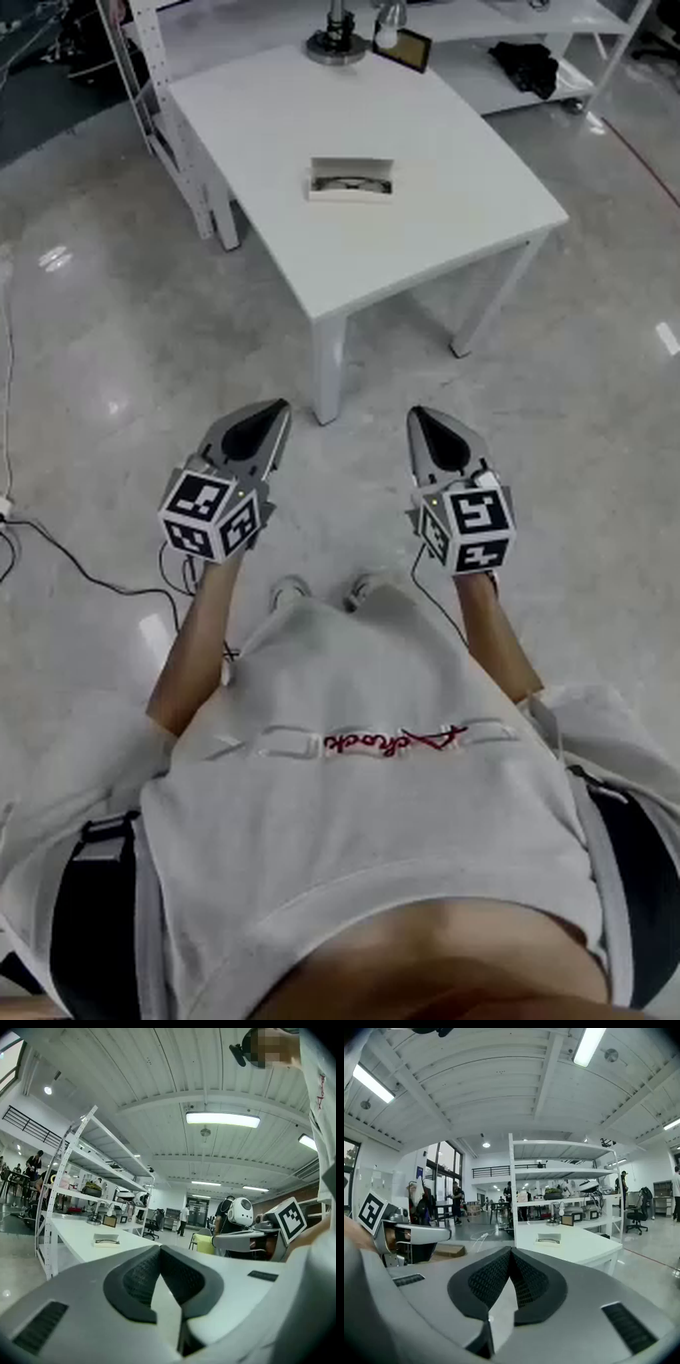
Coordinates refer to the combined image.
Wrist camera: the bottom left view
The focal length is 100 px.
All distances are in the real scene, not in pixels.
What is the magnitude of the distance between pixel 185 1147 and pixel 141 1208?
205.5 cm

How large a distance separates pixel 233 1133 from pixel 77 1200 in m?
6.442

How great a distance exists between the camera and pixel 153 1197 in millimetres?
4994

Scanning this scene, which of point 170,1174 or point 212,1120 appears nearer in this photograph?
point 212,1120

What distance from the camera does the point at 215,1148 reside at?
2.468 metres

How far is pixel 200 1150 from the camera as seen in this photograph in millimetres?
2641

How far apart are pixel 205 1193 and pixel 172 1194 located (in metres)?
1.675

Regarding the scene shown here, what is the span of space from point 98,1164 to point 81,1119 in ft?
2.285

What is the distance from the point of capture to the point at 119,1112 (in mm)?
1412

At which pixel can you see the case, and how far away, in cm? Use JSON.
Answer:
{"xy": [106, 1240], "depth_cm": 50.9}

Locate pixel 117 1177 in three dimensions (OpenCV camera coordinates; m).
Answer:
(-0.859, -0.309, 1.531)

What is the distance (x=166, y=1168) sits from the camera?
422.9 cm

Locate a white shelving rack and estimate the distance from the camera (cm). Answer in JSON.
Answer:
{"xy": [90, 1170], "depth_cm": 127.8}

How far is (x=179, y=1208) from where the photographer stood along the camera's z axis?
15.472ft

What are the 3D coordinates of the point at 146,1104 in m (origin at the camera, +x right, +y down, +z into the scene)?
(-0.314, -1.516, 1.254)

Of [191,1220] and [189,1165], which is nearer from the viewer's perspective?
[189,1165]

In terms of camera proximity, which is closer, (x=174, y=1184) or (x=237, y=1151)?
(x=237, y=1151)

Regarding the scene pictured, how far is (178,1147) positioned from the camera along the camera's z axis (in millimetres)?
2690

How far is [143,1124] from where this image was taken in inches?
77.08
